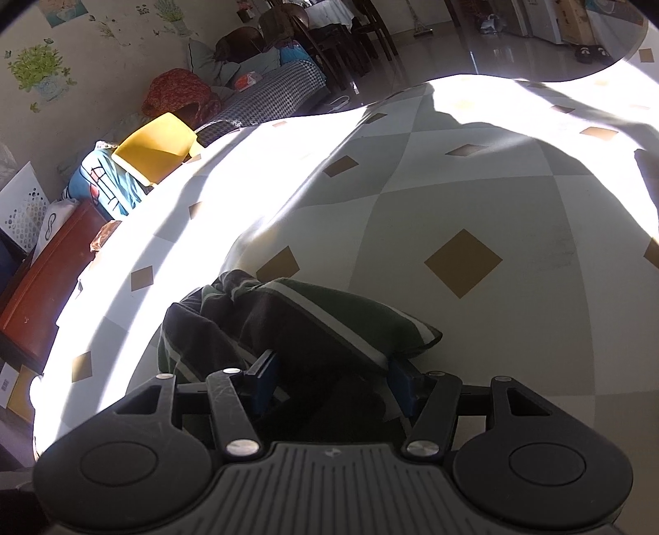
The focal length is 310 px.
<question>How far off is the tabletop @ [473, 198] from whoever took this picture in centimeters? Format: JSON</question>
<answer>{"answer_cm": 23.0}</answer>
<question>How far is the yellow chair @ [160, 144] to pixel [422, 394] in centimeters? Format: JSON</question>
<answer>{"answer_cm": 93.4}</answer>
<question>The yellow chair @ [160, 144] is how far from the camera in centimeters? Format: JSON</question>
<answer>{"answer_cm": 72.3}</answer>
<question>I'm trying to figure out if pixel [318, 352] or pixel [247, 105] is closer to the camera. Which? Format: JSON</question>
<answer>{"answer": "pixel [318, 352]"}</answer>
